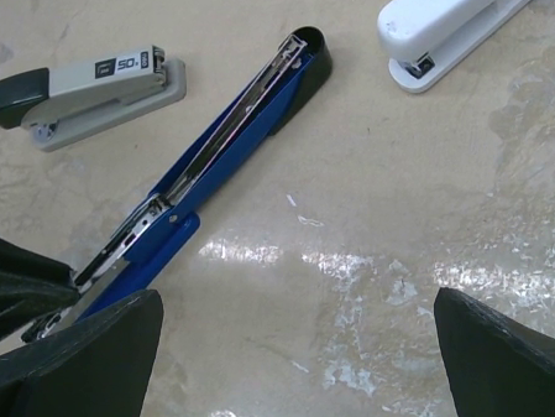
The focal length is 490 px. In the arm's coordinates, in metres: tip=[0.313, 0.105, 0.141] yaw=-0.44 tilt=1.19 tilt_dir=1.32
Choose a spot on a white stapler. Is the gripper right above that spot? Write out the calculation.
White stapler: pixel (459, 4)
Going straight down, the gripper lands at: (397, 332)
Gap right in the picture ≈ 0.052 m
Gap up in the picture ≈ 0.150 m
Picture right, in the arm's axes = (cos(yaw), sin(yaw)) = (cos(-0.44), sin(-0.44)) = (0.905, -0.426)
Picture up, in the arm's axes = (-sin(yaw), cos(yaw)) = (0.426, 0.905)
Move = gap right × picture right + gap up × picture up = 0.052 × (0.905, -0.426) + 0.150 × (0.426, 0.905) = (0.111, 0.114) m
Target = tip + move = (0.313, 0.105) + (0.111, 0.114) = (0.424, 0.219) m
Distance to move = √(0.111² + 0.114²) = 0.159 m
Lined up (within 0.02 m)? 0.159 ≥ 0.02, so no
